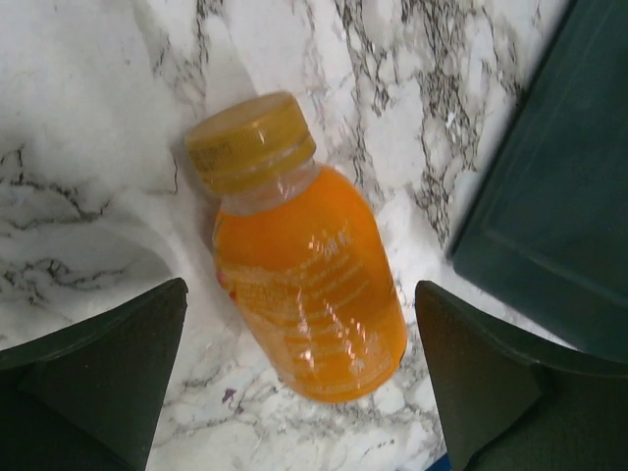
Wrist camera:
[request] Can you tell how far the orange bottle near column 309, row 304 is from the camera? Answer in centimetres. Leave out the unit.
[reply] 12.9
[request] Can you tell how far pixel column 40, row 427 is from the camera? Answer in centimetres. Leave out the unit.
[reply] 7.1
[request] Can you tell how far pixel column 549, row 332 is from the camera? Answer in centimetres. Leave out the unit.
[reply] 21.9
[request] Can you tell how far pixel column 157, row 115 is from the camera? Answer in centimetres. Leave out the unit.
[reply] 12.9
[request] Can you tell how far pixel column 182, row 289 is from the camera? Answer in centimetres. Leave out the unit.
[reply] 14.6
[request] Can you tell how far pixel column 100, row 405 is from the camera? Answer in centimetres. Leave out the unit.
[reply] 9.0
